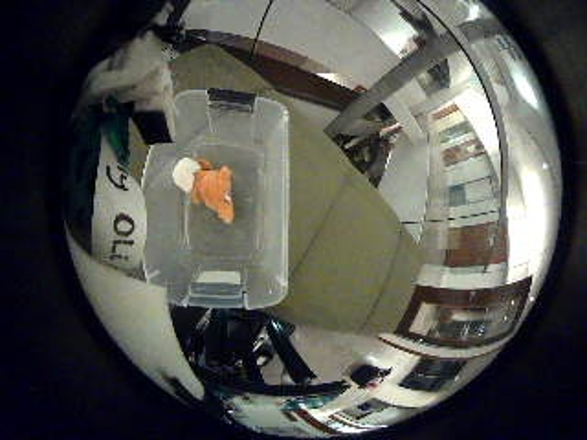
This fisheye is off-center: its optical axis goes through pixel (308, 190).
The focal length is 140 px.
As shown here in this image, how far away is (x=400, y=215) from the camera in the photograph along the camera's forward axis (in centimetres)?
282.1

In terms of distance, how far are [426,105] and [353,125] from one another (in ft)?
11.253

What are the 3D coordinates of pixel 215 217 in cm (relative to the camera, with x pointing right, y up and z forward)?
(-28.8, -8.8, 35.5)

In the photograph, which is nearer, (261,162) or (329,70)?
(261,162)

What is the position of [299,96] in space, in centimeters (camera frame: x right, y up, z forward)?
(-35.5, 275.9, 366.1)

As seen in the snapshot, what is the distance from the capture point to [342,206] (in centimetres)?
59.9

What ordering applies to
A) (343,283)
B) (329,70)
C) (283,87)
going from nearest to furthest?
(343,283), (283,87), (329,70)

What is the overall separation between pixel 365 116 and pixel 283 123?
567.3cm

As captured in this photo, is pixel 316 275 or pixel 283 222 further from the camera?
pixel 316 275

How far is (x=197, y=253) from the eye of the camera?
0.304 meters

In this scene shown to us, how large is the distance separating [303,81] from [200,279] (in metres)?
5.137

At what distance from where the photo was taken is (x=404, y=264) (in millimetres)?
787

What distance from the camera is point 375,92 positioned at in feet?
11.757

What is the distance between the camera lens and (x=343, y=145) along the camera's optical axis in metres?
4.813

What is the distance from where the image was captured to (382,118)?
501.8cm

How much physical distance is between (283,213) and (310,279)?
0.361 m

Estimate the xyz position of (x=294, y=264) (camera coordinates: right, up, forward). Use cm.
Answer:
(-6.1, -27.4, 44.8)

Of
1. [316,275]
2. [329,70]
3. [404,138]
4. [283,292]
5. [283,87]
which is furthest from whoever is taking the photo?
[404,138]

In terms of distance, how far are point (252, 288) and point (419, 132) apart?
5937 millimetres

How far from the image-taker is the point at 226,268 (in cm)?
32.0

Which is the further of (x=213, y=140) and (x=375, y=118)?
(x=375, y=118)

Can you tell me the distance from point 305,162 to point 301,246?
32.6cm

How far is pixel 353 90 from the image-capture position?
4394mm
